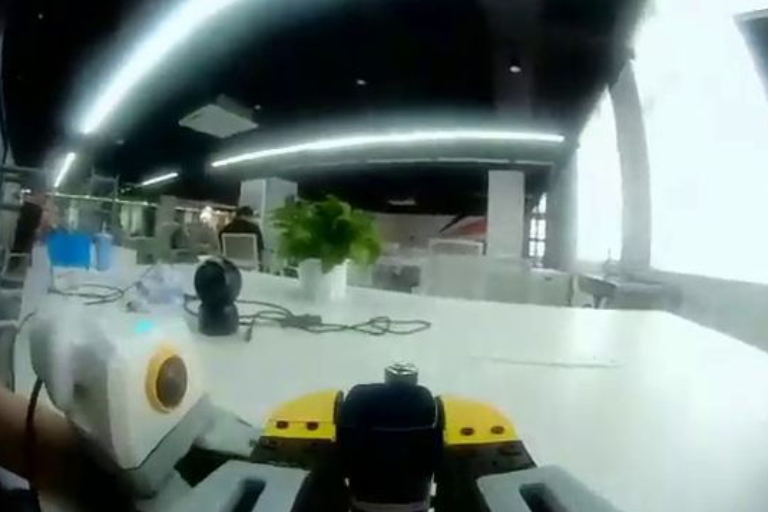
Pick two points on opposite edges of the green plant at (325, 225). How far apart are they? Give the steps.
Real span ≈ 20.3 cm
Endpoints: (321, 201), (332, 267)
Span in the image = √((332 - 321)² + (267 - 201)²) = 67 px
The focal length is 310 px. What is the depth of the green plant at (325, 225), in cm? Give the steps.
Distance = focal length · real span / span in the image = 310 · 20.3 / 67 = 93.9 cm
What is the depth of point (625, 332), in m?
0.643
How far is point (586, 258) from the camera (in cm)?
318.7
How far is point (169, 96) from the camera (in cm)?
267.7
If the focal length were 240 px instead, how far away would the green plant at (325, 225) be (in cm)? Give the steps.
Distance = focal length · real span / span in the image = 240 · 20.3 / 67 = 72.7 cm
